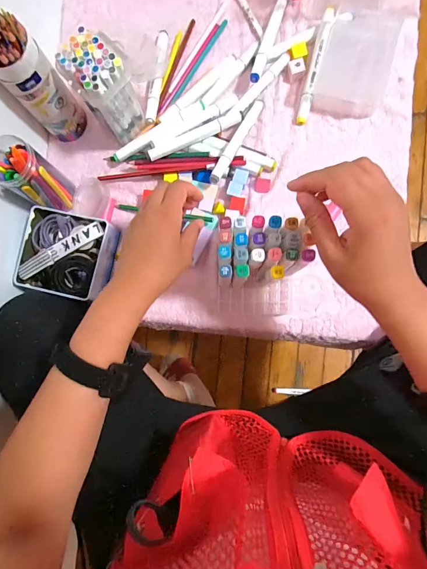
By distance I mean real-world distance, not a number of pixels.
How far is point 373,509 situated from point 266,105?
524 millimetres

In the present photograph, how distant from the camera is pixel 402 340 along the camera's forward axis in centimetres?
29.9

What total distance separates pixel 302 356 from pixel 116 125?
76.7cm

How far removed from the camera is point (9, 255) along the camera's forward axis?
0.480m

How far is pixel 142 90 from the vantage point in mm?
535

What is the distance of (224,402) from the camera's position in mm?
966

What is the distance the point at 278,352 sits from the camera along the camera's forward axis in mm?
971

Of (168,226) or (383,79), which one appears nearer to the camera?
(168,226)

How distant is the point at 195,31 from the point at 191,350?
2.431ft

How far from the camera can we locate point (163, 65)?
0.528 metres

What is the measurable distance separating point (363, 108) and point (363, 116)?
0.034 feet

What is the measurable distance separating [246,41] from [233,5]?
6.3 centimetres

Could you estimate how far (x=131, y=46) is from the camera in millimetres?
528

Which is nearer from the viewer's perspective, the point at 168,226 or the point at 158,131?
the point at 168,226

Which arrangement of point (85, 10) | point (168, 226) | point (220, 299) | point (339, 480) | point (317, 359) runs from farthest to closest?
1. point (317, 359)
2. point (85, 10)
3. point (220, 299)
4. point (339, 480)
5. point (168, 226)

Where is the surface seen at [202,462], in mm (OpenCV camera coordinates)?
(-12, 185, 339)

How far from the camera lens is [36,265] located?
45.5cm

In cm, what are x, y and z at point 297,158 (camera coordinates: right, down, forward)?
(12.4, -18.7, 51.6)

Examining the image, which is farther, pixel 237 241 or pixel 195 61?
pixel 195 61

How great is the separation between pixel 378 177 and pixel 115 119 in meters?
0.352

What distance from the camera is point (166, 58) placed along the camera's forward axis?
53.0cm

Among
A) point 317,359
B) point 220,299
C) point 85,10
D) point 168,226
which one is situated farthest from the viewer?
point 317,359

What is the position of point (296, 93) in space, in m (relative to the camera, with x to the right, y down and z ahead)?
(0.124, -0.287, 0.527)
